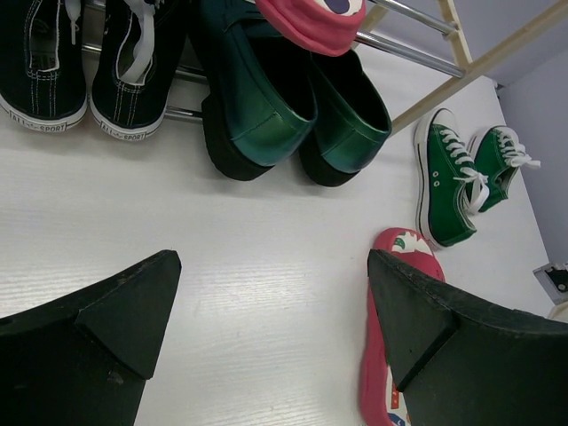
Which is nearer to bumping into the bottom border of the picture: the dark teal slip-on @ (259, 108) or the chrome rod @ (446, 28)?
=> the dark teal slip-on
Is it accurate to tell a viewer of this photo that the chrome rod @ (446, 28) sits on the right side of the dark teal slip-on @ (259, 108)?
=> yes
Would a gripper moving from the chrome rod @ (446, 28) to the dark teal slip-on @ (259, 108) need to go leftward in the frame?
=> yes
